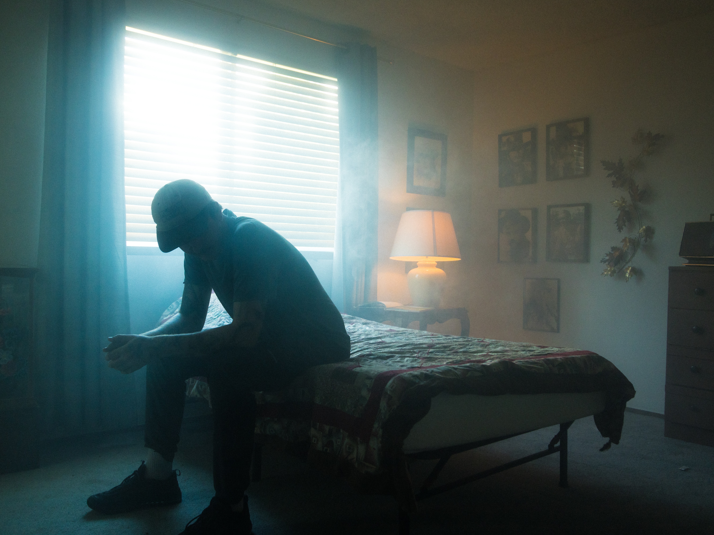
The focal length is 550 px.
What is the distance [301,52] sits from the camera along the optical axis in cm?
378

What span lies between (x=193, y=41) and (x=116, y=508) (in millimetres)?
2589

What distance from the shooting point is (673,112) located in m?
3.43

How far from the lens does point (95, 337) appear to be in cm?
286

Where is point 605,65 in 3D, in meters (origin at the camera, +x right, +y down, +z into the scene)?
(1.77, -1.44, 3.80)

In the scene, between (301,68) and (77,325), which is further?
(301,68)

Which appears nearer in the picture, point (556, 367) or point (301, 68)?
point (556, 367)

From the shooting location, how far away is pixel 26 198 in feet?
9.34

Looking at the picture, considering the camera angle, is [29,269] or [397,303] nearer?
[29,269]

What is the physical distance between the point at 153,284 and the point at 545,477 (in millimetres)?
2312

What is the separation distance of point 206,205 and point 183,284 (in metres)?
0.61

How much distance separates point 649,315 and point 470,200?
179 centimetres

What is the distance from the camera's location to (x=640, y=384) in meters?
3.57

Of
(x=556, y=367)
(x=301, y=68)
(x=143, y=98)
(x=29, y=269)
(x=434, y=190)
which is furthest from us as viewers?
(x=434, y=190)

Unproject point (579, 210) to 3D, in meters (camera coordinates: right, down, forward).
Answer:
(1.64, -0.42, 3.93)

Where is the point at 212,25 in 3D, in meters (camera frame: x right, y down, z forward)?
(-0.87, -1.48, 3.41)

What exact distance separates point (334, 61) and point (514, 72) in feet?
5.00

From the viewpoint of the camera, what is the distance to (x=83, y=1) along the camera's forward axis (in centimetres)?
286

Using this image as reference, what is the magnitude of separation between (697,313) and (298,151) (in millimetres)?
2639

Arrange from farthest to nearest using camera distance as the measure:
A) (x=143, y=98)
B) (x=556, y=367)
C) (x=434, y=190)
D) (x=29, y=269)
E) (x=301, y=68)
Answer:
1. (x=434, y=190)
2. (x=301, y=68)
3. (x=143, y=98)
4. (x=29, y=269)
5. (x=556, y=367)

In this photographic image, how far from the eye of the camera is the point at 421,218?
3.89 m

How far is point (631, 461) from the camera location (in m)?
2.52

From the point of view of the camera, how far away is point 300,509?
6.56 feet
